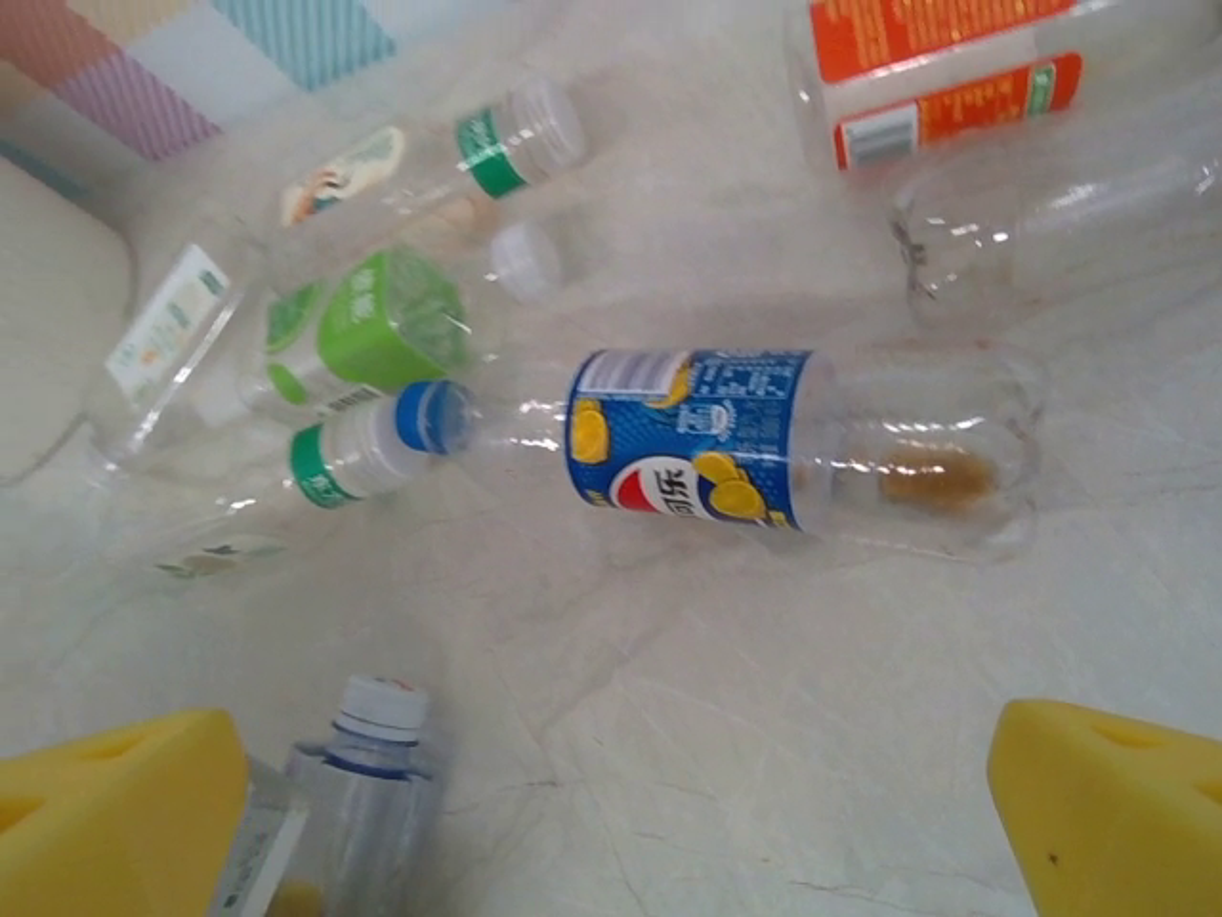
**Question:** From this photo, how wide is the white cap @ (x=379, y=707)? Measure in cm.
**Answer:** Best guess: 2.1 centimetres.

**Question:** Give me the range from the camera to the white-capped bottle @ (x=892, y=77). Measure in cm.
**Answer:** Close to 24.1 centimetres.

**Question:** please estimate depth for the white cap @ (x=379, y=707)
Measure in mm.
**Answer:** That's 275 millimetres.

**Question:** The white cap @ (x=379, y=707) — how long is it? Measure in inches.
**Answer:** Somewhere around 1.2 inches.

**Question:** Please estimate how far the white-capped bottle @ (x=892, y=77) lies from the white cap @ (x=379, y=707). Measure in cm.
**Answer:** Estimated: 28.0 centimetres.

